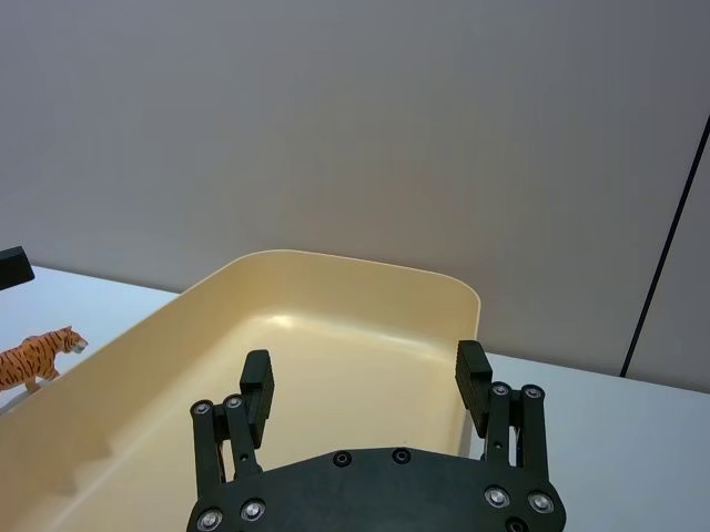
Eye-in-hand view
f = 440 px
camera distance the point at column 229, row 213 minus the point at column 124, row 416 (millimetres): 136
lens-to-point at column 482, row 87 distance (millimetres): 352
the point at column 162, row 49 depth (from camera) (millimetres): 409
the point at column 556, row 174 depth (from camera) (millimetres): 367
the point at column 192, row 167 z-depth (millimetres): 460
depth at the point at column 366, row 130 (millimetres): 394
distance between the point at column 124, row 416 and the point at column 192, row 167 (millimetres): 254
